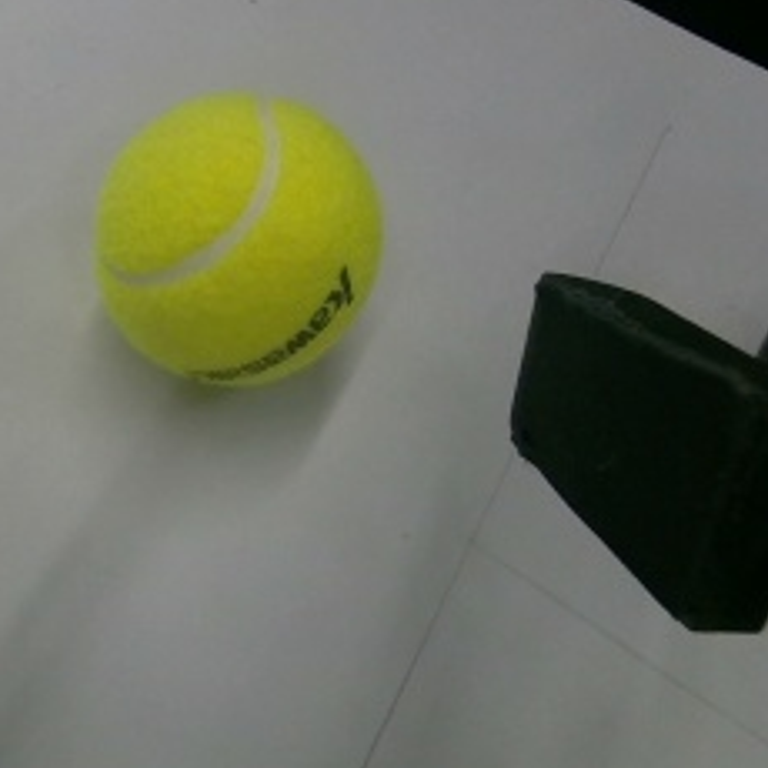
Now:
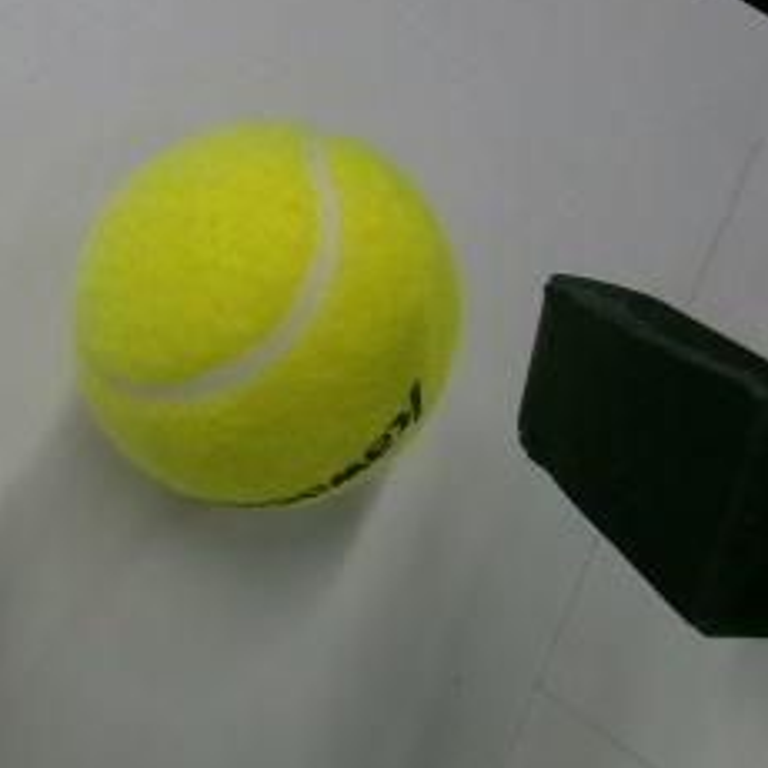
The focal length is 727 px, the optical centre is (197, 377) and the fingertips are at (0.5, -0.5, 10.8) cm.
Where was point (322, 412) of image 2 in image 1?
[272, 282]
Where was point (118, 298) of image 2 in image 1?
[126, 213]
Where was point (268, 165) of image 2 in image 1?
[232, 114]
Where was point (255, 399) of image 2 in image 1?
[225, 273]
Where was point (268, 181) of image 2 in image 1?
[231, 125]
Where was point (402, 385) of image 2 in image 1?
[332, 267]
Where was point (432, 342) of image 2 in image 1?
[355, 238]
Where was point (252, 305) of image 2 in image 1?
[220, 206]
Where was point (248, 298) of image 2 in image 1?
[217, 202]
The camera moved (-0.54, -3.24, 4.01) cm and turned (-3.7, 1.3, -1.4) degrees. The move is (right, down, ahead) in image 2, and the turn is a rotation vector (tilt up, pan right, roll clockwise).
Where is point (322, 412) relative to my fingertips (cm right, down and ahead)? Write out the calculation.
Same point in image 1: (272, 282)
Lens distortion: small
Without the rotation = (272, 282) rotated by (3.7, -1.3, 1.4) degrees = (259, 236)
Parallax in y = 236 - 412 = -176 px
Pixels from centre = 236 - 377 = -141 px
Depth = (focal length * move down - pixels from centre * move ahead) / parallax = (727 * (-3.24) - (-141) * 4.01) / (-176) = (-2355.48 - (-565.41)) / (-176) = -1790.07 / (-176) = 10.2 cm
Right of the camera = (x - centre x) * depth / focal length = (322 - 197) * 10.2 / 727 = 1.8 cm
Down from the camera = (y - centre y) * depth / focal length = (412 - 377) * 10.2 / 727 = 0.5 cm
Offset = (right, down, depth) - fingertips = (1.8, 0.5, 10.2) - (0.5, -0.5, 10.8) = (1.3, 1.0, -0.6) cm
Between the fingers? yes
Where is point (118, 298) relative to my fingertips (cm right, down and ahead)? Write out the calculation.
Same point in image 1: (126, 213)
Lens distortion: small
Without the rotation = (126, 213) rotated by (3.7, -1.3, 1.4) degrees = (113, 160)
Parallax in y = 160 - 298 = -138 px
Pixels from centre = 160 - 377 = -217 px
Depth = (focal length * move down - pixels from centre * move ahead) / parallax = (727 * (-3.24) - (-217) * 4.01) / (-138) = (-2355.48 - (-870.17)) / (-138) = -1485.31 / (-138) = 10.8 cm
Right of the camera = (x - centre x) * depth / focal length = (118 - 197) * 10.8 / 727 = -1.2 cm
Down from the camera = (y - centre y) * depth / focal length = (298 - 377) * 10.8 / 727 = -1.2 cm
Offset = (right, down, depth) - fingertips = (-1.2, -1.2, 10.8) - (0.5, -0.5, 10.8) = (-1.7, -0.7, 0.0) cm
Between the fingers? yes
